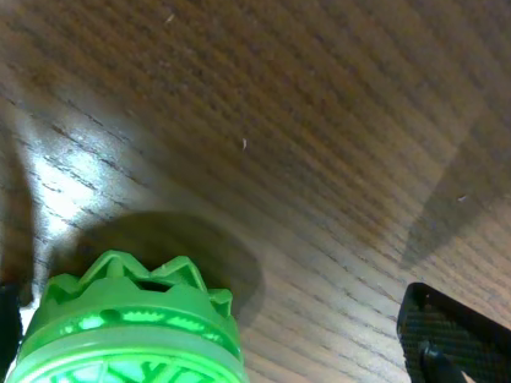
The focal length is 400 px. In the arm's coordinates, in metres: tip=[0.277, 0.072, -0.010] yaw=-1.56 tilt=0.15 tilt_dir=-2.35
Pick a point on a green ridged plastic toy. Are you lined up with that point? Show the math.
Green ridged plastic toy: at (131, 326)
Where the gripper would land: (199, 299)
Offset right in the picture ≈ -0.014 m
Offset up in the picture ≈ 0.014 m (as if seen from straight overhead; perspective puts the point's pixel below the landing spot)
Picture right, in the arm's axes = (cos(yaw), sin(yaw)) = (cos(-1.56), sin(-1.56)) = (0.011, -1.000)
Picture up, in the arm's axes = (-sin(yaw), cos(yaw)) = (1.000, 0.011)
Move = offset right * picture right + offset up * picture up = -0.014 * (0.011, -1.000) + 0.014 * (1.000, 0.011) = (0.014, 0.014) m
New position = tip + move = (0.277, 0.072) + (0.014, 0.014) = (0.291, 0.086) m
Distance to move = sqrt(0.014^2 + 0.014^2) = 0.01980 m
Lined up (within 0.02 m)? 0.01980 < 0.02, so yes
